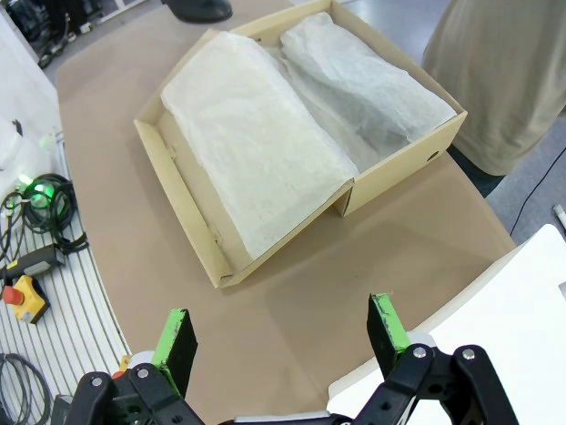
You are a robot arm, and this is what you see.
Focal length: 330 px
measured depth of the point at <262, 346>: 0.416 metres.
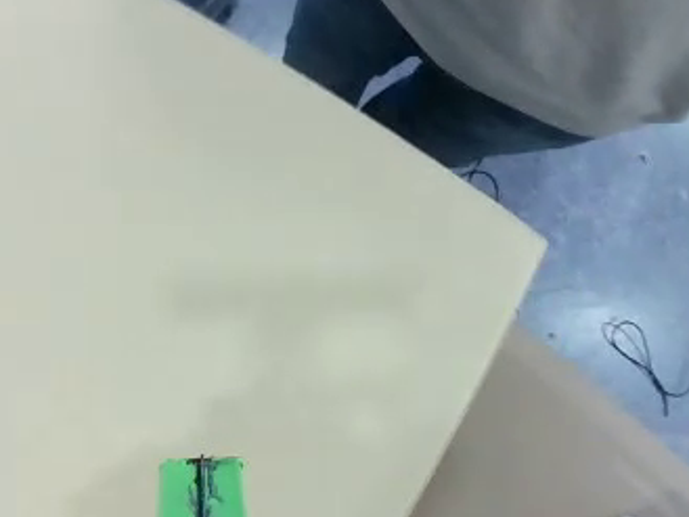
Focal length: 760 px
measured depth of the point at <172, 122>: 0.261 metres.
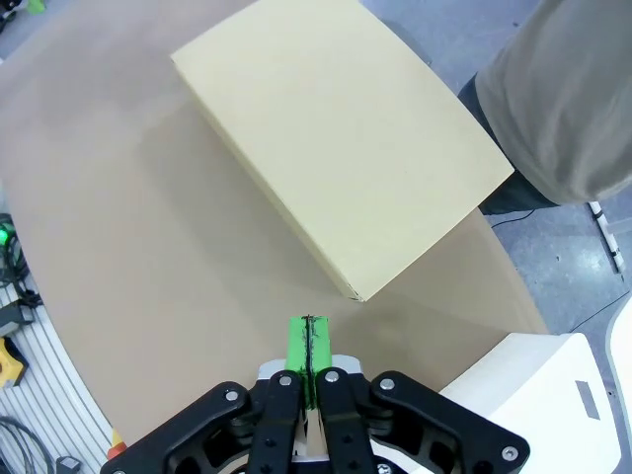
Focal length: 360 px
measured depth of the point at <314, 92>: 0.334 metres.
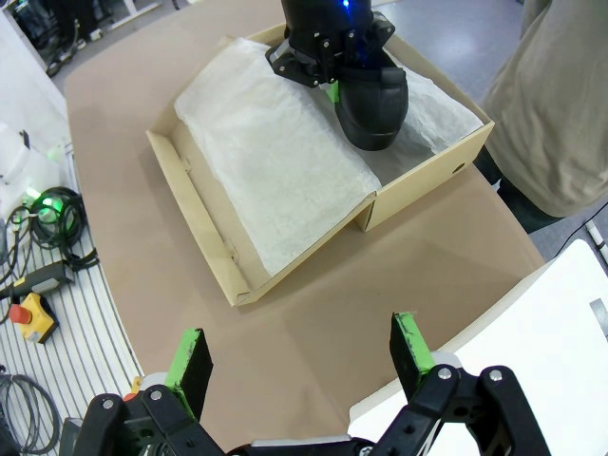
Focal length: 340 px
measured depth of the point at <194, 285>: 0.463 metres.
